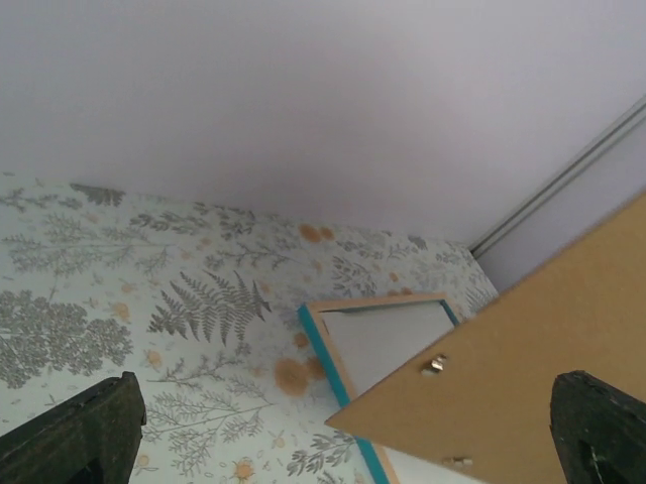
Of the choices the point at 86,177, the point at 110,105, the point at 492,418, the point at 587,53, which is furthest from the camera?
the point at 587,53

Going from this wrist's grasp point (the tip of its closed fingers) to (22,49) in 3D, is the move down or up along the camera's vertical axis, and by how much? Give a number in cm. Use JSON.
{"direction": "up", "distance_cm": 19.7}

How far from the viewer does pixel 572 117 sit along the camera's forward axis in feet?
2.520

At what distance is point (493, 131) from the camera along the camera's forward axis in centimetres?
71.5

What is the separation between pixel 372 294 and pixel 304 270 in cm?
12.8

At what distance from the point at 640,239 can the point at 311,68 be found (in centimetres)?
38.5

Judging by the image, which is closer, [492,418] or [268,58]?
[492,418]

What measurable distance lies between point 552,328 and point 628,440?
7.55 inches

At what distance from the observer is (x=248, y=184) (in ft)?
1.997

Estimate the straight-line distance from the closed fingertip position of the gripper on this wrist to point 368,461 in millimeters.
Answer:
434

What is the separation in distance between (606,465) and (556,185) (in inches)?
38.75

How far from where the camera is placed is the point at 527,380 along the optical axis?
0.903 ft

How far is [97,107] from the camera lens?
1.439 feet

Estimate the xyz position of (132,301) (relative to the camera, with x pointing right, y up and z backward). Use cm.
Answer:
(-19.2, -6.1, -44.6)

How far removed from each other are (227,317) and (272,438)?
0.141 metres

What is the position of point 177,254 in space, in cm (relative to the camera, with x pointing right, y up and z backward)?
(-17.2, -1.5, -52.0)

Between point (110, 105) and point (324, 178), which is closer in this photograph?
point (110, 105)

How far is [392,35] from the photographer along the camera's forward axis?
48.9 centimetres

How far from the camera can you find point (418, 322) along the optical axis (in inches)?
27.61

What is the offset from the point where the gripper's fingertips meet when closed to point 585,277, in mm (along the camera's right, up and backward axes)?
(128, 16, -120)

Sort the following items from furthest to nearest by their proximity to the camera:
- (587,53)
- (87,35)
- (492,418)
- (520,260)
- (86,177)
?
1. (520,260)
2. (587,53)
3. (86,177)
4. (87,35)
5. (492,418)

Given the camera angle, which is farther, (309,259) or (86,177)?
(309,259)

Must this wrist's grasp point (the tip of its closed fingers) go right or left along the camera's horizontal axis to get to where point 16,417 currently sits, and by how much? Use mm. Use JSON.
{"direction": "left", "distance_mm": 233}

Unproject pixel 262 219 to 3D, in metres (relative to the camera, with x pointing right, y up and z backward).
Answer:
(-0.090, 0.034, -0.656)

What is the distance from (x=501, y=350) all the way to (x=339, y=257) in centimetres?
46.0

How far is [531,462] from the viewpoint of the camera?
353 millimetres

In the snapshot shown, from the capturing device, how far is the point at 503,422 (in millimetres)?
312
